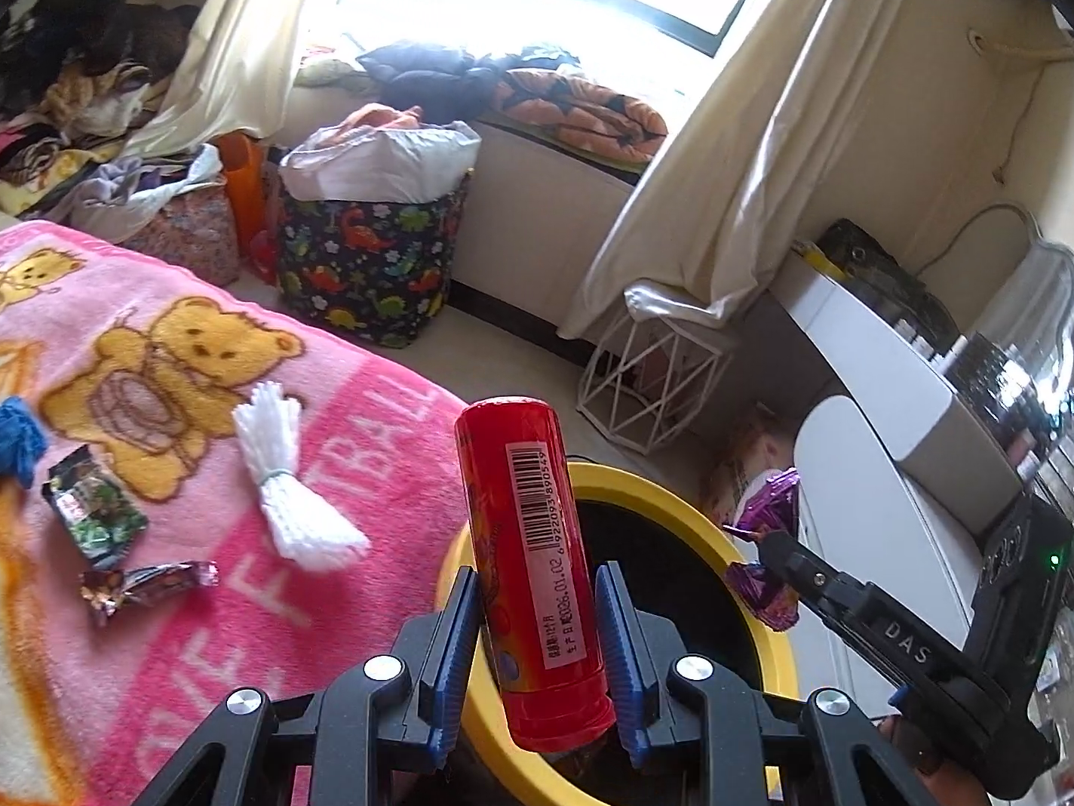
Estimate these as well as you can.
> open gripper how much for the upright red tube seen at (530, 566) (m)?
0.026 metres.
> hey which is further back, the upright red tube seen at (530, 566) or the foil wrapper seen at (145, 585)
The foil wrapper.
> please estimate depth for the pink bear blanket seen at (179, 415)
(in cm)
26.0 centimetres.
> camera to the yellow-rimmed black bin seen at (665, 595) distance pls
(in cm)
38.4 centimetres.
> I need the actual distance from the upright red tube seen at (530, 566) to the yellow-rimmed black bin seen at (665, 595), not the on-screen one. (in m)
0.311 metres.
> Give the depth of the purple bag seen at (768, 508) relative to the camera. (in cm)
21.2 centimetres.
